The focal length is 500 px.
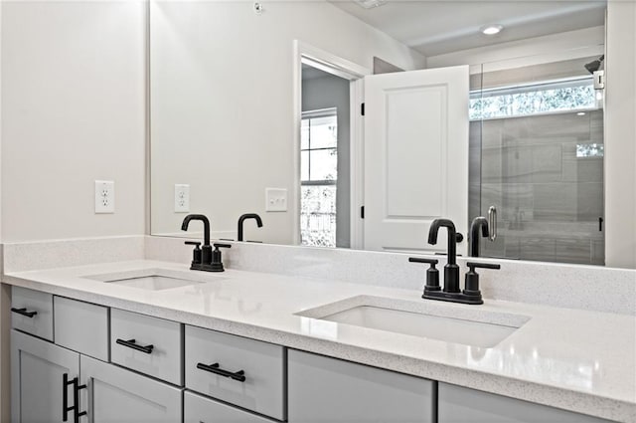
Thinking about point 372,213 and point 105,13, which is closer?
point 372,213

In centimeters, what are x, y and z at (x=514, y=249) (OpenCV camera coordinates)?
(50, 10, 128)

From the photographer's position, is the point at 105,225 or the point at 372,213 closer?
the point at 372,213

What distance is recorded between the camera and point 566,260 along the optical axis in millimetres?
1216

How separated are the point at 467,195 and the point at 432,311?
0.33 m

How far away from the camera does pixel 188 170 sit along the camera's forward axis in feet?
6.97

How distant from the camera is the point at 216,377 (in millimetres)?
1098

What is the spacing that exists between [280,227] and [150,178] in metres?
0.72

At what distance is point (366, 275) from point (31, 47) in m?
1.40

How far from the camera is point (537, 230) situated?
4.06 feet

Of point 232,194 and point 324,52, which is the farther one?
point 232,194

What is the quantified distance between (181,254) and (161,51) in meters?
0.88

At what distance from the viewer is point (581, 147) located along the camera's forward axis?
3.85 ft

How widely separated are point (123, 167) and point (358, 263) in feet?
3.66

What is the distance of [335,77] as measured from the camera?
5.20 feet

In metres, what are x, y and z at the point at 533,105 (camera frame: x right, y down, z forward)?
(0.53, -0.26, 1.24)

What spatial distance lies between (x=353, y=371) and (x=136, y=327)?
658 millimetres

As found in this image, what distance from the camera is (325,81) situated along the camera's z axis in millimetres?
1610

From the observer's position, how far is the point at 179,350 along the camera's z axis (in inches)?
46.3

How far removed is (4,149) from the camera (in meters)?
1.68

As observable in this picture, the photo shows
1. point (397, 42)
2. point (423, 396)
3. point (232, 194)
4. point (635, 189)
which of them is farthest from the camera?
point (232, 194)

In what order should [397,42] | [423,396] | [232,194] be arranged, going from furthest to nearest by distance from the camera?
[232,194] → [397,42] → [423,396]

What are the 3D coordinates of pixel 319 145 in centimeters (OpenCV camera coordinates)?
(0, -21, 162)
